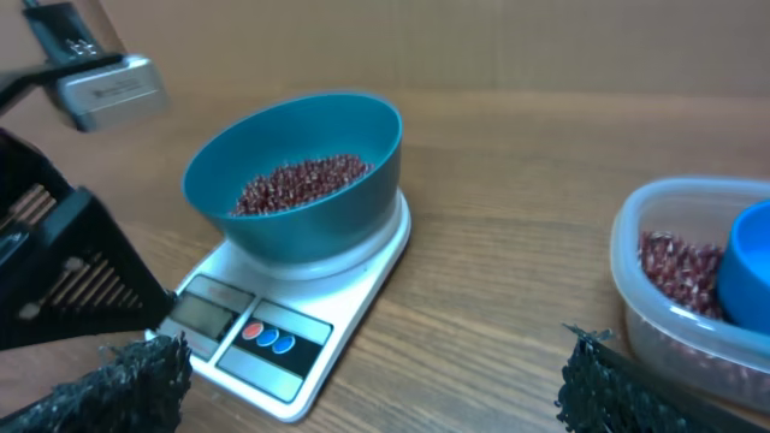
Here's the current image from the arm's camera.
The gripper must shift which way to line up with the bowl near x=321, y=125, left or right? Answer: left
distance left right from fingers to the small blue scoop near x=744, y=268 in centimeters? Number only. Use signs: + is right. Answer: 17.6
Is the scale near x=266, y=316 leftwards compared to the claw? Write 1 for yes and 0 for no. Answer: 1
